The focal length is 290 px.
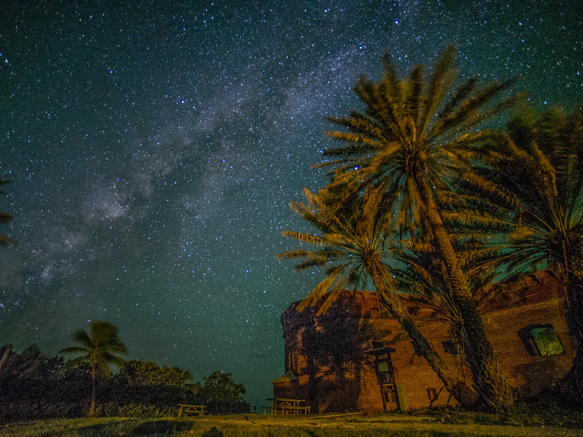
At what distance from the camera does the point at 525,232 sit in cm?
971

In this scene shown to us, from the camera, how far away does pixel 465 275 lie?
41.8 ft

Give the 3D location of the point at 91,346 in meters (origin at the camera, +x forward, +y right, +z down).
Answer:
(25.12, -17.71, 11.27)

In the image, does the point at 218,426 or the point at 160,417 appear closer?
the point at 218,426

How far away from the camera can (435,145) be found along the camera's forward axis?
1177cm

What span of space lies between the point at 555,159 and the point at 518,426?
8.79 meters

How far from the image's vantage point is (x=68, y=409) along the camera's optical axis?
2139cm

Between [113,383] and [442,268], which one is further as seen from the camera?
[113,383]

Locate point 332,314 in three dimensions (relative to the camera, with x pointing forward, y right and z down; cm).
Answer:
(2324, 315, 758)

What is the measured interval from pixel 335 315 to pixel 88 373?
827 inches

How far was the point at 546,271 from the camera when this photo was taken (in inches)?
752

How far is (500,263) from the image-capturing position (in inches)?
506

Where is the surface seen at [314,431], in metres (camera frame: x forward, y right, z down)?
(7.90, 0.60, 5.72)

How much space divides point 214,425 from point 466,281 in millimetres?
10930

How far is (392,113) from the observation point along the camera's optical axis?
34.8ft

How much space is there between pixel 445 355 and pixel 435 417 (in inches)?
586

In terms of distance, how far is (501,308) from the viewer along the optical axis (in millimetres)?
20910

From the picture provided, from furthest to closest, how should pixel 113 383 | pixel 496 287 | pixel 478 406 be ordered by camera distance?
pixel 113 383 > pixel 496 287 > pixel 478 406

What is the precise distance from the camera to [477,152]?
36.3 feet

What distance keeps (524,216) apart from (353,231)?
6472 mm

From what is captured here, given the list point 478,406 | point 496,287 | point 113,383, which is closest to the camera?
point 478,406

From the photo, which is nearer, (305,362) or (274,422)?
(274,422)

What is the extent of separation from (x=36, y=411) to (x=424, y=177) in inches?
1113
